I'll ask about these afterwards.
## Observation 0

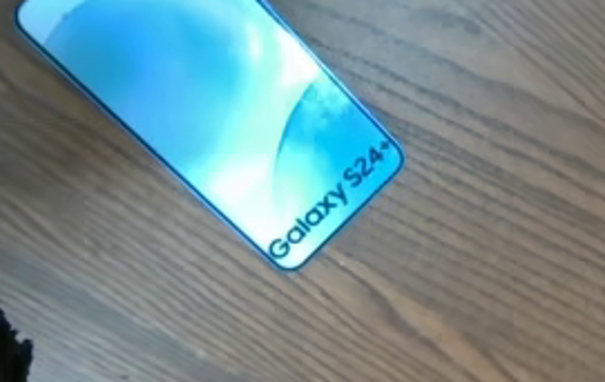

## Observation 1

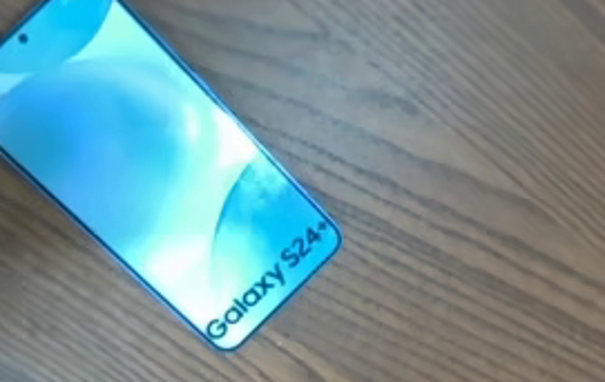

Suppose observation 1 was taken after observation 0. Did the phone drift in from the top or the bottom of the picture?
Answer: the top
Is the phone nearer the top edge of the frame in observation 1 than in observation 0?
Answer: no
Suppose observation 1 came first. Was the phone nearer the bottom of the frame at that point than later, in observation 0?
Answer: yes
